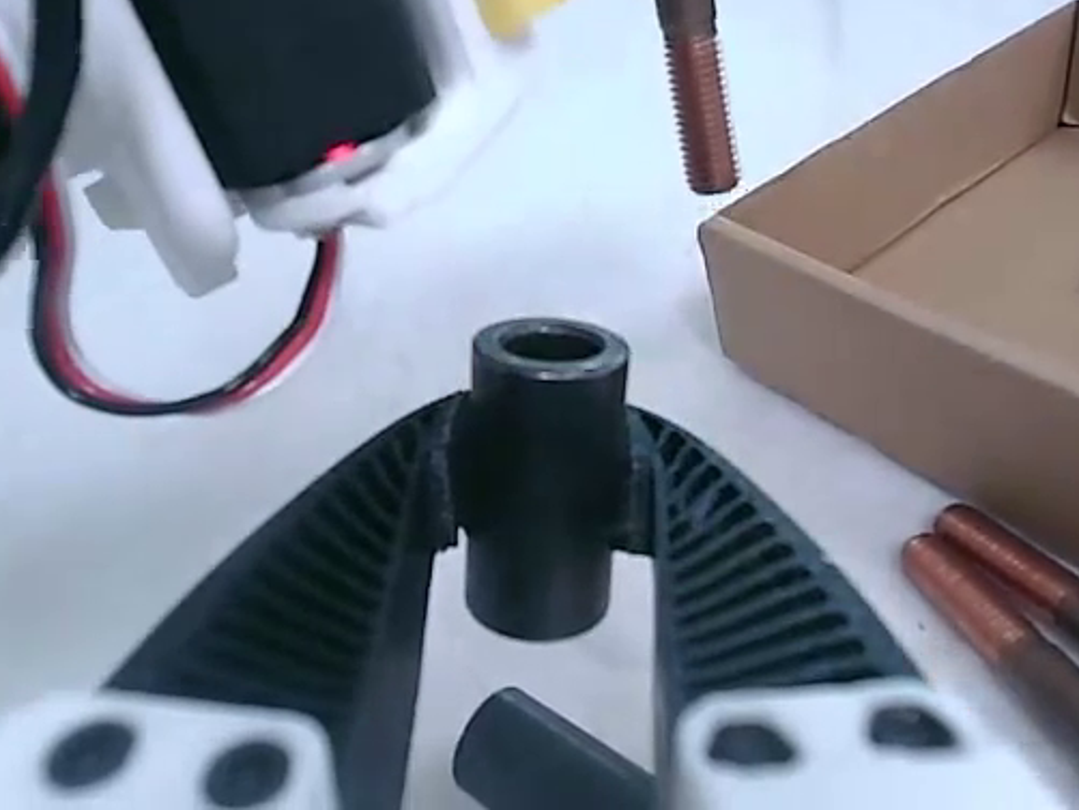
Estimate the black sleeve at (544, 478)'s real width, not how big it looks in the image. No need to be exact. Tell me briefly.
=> Roughly 2 cm.
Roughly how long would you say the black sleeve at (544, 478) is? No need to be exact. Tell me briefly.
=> My estimate is 4 cm.
